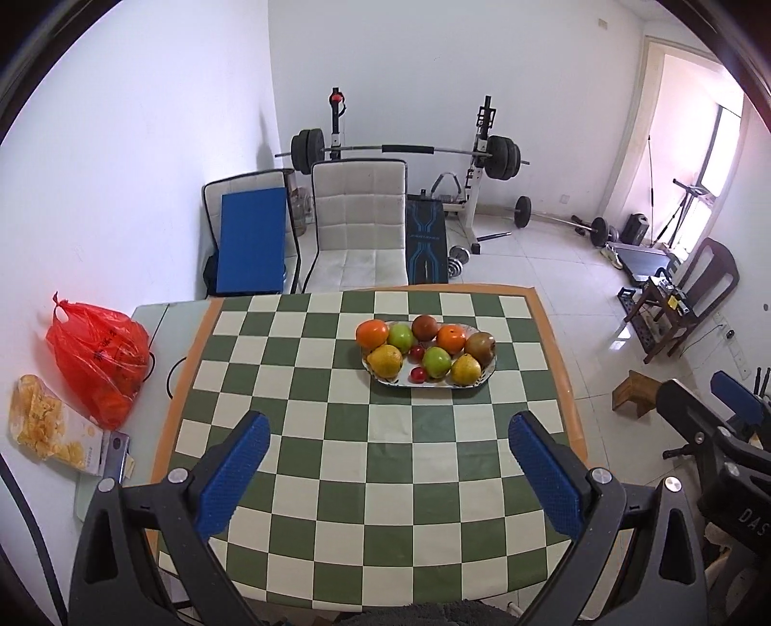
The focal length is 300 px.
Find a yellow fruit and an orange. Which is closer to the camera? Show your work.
Yellow fruit: pixel (467, 370), depth ≈ 53.1 cm
Orange: pixel (451, 337), depth ≈ 58.7 cm
Comparison: 53.1 < 58.7
Answer: yellow fruit
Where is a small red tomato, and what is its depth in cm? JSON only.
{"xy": [418, 374], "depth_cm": 55.8}
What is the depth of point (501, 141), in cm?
157.1
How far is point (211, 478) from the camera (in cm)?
6.8
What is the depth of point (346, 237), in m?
1.297
